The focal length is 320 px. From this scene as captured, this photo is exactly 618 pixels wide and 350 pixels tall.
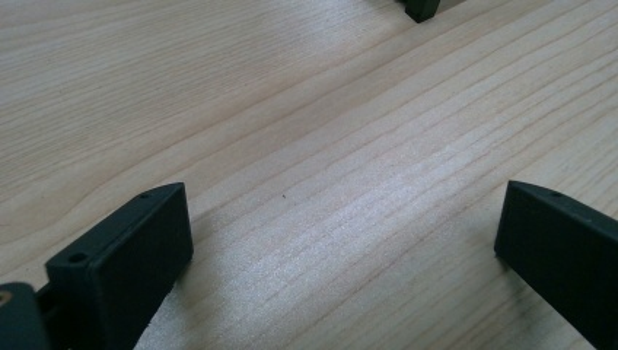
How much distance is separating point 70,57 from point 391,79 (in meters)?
0.127

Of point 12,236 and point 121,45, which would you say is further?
point 121,45

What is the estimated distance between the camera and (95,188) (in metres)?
0.099

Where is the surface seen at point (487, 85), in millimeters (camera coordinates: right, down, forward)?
(69, -35, 122)

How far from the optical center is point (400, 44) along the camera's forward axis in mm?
132

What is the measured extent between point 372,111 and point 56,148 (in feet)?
0.362

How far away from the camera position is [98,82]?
11.9cm

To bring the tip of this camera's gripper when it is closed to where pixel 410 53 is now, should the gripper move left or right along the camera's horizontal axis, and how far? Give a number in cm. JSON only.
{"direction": "right", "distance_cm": 3.2}

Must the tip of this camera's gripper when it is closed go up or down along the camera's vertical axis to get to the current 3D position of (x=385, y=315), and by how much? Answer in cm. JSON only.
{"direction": "down", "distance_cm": 3.1}

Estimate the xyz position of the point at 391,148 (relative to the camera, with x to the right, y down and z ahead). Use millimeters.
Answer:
(29, -9, 110)

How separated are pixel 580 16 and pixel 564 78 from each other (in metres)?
0.038

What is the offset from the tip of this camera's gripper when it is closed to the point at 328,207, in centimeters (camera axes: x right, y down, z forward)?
(-0.3, 0.3, -1.4)

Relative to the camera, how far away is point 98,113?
11.3 centimetres

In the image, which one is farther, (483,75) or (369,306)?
(483,75)

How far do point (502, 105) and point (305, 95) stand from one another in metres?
0.074

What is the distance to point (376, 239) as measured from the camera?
9.6cm

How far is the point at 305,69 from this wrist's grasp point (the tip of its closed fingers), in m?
0.051

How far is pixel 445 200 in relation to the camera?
10.2cm

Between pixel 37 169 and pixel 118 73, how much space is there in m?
0.045

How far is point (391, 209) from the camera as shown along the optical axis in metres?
0.100

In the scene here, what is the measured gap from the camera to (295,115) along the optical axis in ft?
0.379

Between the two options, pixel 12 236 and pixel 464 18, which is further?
pixel 464 18

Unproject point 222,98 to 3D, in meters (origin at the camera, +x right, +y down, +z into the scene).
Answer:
(-0.032, -0.028, 0.116)

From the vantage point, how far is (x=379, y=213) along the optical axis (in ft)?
0.326

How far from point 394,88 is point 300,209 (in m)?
0.061
